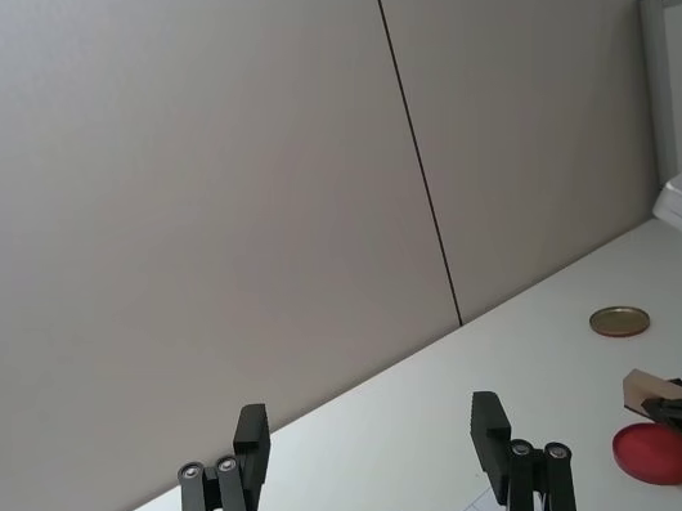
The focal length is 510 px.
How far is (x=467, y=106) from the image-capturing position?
2.152 ft

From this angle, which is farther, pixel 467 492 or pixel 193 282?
pixel 193 282

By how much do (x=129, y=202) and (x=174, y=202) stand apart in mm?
42

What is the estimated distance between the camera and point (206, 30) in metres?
0.494

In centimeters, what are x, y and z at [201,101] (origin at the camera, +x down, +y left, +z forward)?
(-15.4, 13.9, 50.2)

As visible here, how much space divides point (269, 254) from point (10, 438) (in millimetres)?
297

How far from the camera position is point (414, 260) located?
651 mm

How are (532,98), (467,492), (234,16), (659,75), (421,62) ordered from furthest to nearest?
1. (659,75)
2. (532,98)
3. (421,62)
4. (234,16)
5. (467,492)

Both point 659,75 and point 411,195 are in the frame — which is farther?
point 659,75

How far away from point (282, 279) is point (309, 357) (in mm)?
101

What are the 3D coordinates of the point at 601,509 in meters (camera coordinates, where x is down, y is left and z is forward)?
(0.190, -0.196, 0.380)

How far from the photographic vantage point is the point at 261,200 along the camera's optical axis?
0.545m

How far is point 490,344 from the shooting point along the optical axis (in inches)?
25.15

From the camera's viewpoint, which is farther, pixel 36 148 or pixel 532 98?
pixel 532 98

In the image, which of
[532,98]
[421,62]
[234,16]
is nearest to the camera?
[234,16]

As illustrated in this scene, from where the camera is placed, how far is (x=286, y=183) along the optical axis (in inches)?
21.85

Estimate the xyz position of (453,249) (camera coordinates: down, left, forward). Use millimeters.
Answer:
(-9, -150, 677)

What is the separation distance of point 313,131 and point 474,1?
285 mm

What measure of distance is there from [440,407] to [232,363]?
0.231 metres

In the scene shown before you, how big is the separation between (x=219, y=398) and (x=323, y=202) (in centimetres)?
24.5

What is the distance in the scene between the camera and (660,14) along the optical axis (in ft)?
2.457

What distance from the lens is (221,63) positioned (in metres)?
0.506

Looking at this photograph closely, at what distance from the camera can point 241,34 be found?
510 mm
